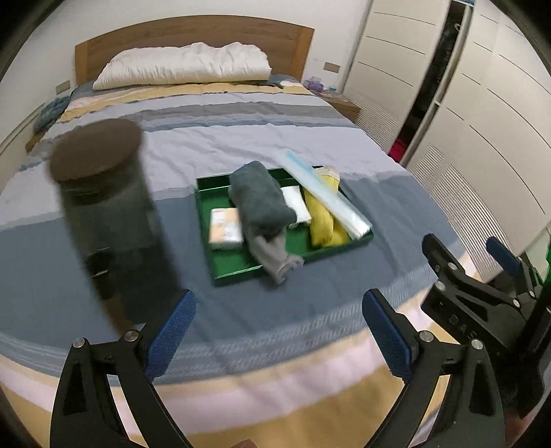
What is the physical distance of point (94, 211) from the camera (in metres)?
0.117

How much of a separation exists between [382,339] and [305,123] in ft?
2.599

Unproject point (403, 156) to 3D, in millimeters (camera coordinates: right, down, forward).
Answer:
(983, -593, 1367)

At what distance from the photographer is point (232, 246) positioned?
330 mm

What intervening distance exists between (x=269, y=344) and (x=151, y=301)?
17.8cm

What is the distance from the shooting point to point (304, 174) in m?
0.428

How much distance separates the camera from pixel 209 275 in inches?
11.99

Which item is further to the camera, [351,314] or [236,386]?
[351,314]

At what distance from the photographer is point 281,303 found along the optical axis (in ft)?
0.988

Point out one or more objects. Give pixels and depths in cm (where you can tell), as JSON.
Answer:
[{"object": "striped bedspread", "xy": [240, 137], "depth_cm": 56.6}, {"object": "green tray", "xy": [220, 272], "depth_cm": 31.0}, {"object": "long clear plastic bag roll", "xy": [323, 196]}, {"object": "rolled grey towel", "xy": [260, 202], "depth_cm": 30.2}, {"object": "white pillow", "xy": [186, 67], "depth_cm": 79.4}, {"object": "white cloth", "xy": [295, 204]}]

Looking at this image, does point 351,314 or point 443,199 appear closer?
point 351,314

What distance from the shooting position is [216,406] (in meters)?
0.193

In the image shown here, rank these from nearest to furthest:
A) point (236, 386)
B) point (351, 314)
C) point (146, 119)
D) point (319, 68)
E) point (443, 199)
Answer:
point (236, 386) → point (351, 314) → point (146, 119) → point (443, 199) → point (319, 68)

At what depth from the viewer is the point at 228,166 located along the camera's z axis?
18.53 inches

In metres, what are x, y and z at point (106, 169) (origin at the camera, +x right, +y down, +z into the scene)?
(-0.121, -0.045, 0.111)

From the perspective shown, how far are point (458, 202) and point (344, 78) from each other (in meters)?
1.470

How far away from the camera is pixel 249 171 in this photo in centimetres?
34.6

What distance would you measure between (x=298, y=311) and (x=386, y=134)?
1666 mm
